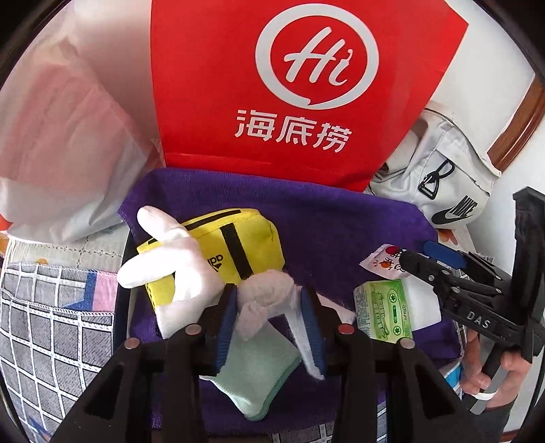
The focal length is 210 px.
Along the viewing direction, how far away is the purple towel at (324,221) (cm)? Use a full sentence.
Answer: The camera sees the purple towel at (324,221) at a depth of 21.9 centimetres.
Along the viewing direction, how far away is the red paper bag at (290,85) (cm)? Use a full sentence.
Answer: The camera sees the red paper bag at (290,85) at a depth of 11.7 centimetres.
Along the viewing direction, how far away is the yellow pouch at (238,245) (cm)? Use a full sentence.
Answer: The camera sees the yellow pouch at (238,245) at a depth of 15.6 centimetres.
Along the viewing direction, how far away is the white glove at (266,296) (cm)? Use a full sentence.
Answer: The camera sees the white glove at (266,296) at a depth of 11.7 centimetres.
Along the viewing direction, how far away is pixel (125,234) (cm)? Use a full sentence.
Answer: The camera sees pixel (125,234) at a depth of 17.0 centimetres.
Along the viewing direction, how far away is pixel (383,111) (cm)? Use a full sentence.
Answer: The camera sees pixel (383,111) at a depth of 13.3 centimetres.
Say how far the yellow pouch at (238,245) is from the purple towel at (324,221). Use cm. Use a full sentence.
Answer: distance from the yellow pouch at (238,245) to the purple towel at (324,221) is roughly 10.5 centimetres
